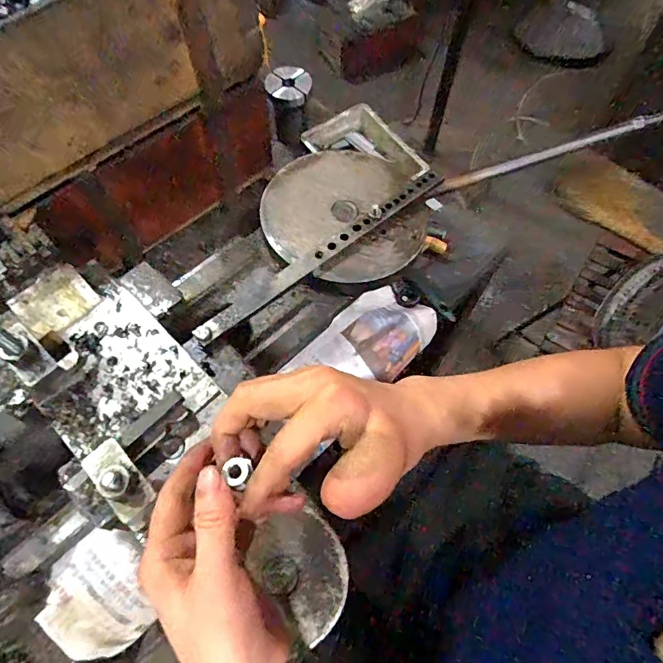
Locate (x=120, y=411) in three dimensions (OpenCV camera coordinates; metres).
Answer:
(-0.167, 0.063, 0.375)

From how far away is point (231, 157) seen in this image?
2.263 ft

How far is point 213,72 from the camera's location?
60.3cm

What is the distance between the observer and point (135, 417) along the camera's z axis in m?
0.371

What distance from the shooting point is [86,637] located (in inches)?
18.71

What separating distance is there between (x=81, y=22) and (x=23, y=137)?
118 millimetres

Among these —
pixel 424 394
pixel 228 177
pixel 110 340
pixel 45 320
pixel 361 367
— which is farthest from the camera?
pixel 228 177

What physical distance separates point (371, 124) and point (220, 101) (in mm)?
245

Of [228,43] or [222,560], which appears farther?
[228,43]

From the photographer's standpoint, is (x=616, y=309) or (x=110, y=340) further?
(x=616, y=309)

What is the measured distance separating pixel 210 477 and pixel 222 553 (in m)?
0.039

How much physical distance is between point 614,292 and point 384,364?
41.8 centimetres

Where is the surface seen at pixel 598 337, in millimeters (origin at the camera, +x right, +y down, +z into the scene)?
(410, 9, 728)

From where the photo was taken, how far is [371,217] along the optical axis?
0.518 metres

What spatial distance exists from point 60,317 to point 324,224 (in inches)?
11.22

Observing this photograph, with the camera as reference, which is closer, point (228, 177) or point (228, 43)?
point (228, 43)

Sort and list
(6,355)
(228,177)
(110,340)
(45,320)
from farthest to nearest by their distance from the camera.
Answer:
(228,177)
(45,320)
(110,340)
(6,355)

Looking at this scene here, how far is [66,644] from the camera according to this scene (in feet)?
1.540

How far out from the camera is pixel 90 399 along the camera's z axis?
1.236 feet

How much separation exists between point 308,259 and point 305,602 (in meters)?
0.313

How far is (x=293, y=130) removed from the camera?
0.731 metres

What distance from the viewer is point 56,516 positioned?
1.347 ft

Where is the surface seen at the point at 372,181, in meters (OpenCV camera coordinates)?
(0.048, -0.178, 0.562)
